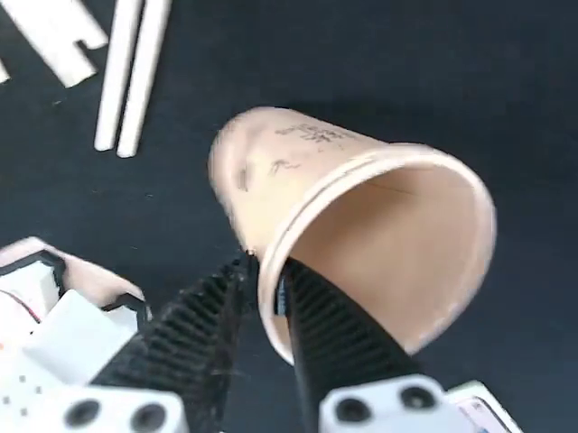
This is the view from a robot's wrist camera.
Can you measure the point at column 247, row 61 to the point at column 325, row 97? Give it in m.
Straight-line distance, the point at column 247, row 61 to the point at column 325, row 97: 0.038m.

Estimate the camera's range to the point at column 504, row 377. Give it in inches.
The point at column 504, row 377 appears at a camera distance of 10.2in.

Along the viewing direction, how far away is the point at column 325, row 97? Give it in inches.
Looking through the camera, the point at column 325, row 97 is about 7.3in away.

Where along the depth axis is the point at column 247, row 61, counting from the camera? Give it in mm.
The depth of the point at column 247, row 61 is 181mm.

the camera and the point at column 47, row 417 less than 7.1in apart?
Yes.

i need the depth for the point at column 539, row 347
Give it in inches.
The point at column 539, row 347 is at a depth of 9.6in.

